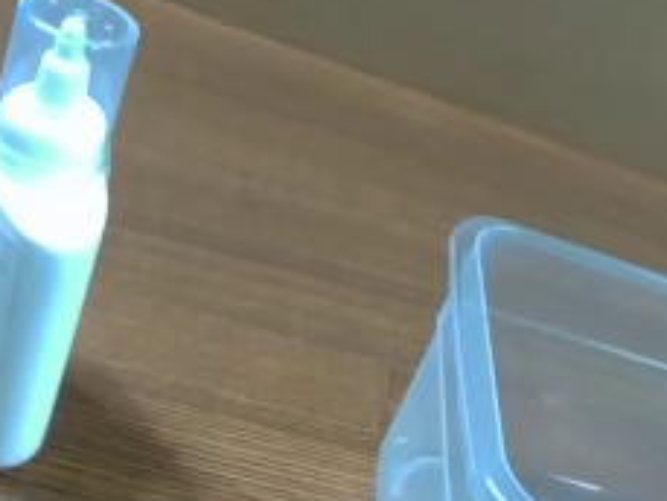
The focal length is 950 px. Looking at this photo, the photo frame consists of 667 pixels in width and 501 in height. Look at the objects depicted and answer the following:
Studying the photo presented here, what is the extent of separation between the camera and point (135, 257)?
1.292 ft

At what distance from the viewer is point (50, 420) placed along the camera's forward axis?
0.316 m

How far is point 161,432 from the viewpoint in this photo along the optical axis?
0.329m

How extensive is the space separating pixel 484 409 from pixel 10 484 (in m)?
0.147

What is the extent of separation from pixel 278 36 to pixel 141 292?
276 mm

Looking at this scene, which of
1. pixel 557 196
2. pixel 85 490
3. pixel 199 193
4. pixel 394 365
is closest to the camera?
pixel 85 490

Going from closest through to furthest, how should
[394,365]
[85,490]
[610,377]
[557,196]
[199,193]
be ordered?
[85,490], [610,377], [394,365], [199,193], [557,196]

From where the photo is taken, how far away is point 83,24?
0.772 feet

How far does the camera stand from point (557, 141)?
2.101 ft

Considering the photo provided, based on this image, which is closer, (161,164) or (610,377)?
(610,377)

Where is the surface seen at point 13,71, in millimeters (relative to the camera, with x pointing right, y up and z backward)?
(-81, 46, -244)

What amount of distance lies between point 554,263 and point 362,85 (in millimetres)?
321

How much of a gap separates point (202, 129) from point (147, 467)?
0.722 ft

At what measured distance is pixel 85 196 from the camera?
9.76 inches

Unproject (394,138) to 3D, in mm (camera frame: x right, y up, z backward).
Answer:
(37, 68, -564)

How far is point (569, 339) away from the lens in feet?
1.076

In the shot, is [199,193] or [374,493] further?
[199,193]

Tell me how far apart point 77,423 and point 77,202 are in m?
0.101

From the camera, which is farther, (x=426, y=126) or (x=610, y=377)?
(x=426, y=126)

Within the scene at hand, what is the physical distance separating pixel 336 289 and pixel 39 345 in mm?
178

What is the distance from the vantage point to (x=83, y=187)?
0.811 ft

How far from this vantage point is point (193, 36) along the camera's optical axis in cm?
57.2

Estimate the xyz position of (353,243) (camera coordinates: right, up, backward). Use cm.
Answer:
(1.1, 0.4, -45.9)
